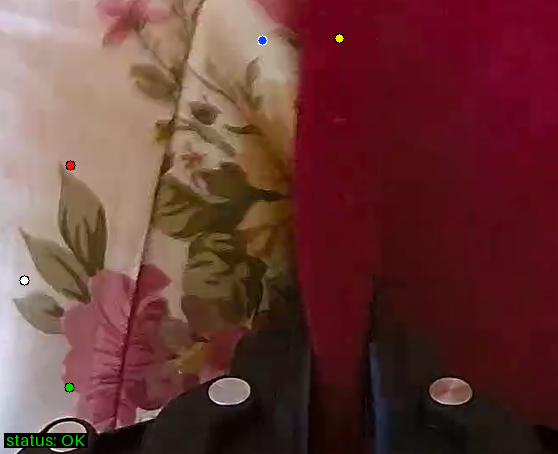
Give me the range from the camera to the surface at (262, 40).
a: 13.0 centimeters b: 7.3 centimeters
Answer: a
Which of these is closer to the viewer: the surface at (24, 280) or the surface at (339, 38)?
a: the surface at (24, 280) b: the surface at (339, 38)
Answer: a
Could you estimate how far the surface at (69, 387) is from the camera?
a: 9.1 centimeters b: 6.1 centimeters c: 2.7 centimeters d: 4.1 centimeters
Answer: a
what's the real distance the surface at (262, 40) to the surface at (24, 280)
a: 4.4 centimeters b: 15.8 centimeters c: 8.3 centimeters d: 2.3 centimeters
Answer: c
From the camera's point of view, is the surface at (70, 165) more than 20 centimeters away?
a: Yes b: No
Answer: b
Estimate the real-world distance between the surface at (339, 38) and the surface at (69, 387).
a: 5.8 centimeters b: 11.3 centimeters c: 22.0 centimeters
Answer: b
